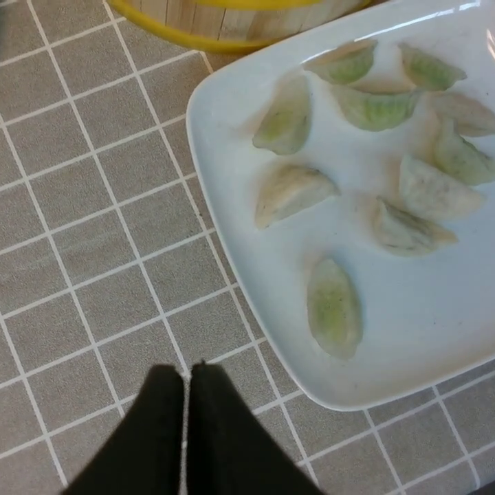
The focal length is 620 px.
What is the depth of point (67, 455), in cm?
38.0
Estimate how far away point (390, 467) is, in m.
0.39
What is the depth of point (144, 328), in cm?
39.2
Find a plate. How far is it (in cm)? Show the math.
Position in the image: (454, 309)
Endpoints: (322, 26), (476, 366)
Size in pixels = sqrt((476 - 322)^2 + (366 - 26)^2) = 373 px
Actual size: about 23.8 cm
Distance = focal length * actual size / size in pixels = 620 * 23.8 / 373 = 39.6 cm
